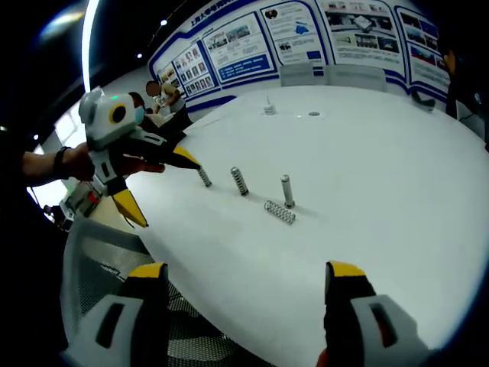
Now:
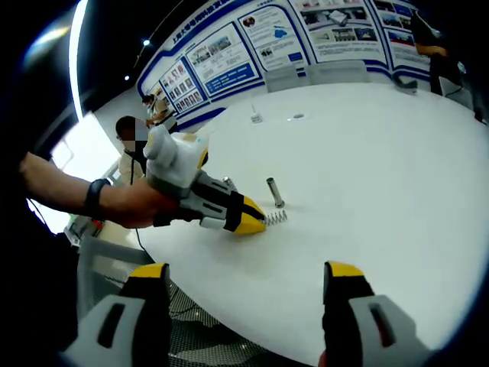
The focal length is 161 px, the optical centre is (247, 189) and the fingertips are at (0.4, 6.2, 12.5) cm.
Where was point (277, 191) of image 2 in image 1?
[290, 190]
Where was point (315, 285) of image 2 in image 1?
[316, 286]
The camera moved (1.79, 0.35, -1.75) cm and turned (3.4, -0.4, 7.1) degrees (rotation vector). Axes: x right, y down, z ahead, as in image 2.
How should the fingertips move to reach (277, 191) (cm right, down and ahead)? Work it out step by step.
Same point in image 1: (290, 190)
Lens distortion: small
Corrected for the turn = (290, 190) rotated by (-3.4, 0.4, -7.1) degrees = (292, 194)
Parallax in x = 292 - 277 = 15 px
Pixels from centre = 292 - 247 = 45 px
Depth = (focal length · move right - pixels from centre · move ahead) / parallax = (161 · 1.79 - 45 · (-1.75)) / 15 = (288.19 - (-78.75)) / 15 = 366.94 / 15 = 24.5 cm
Right of the camera = (x - centre x) · depth / focal length = (277 - 247) · 24.5 / 161 = 4.6 cm
Down from the camera = (y - centre y) · depth / focal length = (191 - 189) · 24.5 / 161 = 0.3 cm
Offset = (right, down, depth) - fingertips = (4.6, 0.3, 24.5) - (0.4, 6.2, 12.5) = (4.2, -5.9, 12.0) cm
Between the fingers? no
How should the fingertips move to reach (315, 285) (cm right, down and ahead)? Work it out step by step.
Same point in image 1: (316, 286)
Lens distortion: too large to triangulate
Depth by eye ≈ 15.4 cm
Right of the camera ≈ 8.1 cm
Down from the camera ≈ 11.4 cm
Offset = (right, down, depth) - fingertips = (8.1, 11.4, 15.4) - (0.4, 6.2, 12.5) = (7.7, 5.2, 2.9) cm
Between the fingers? no
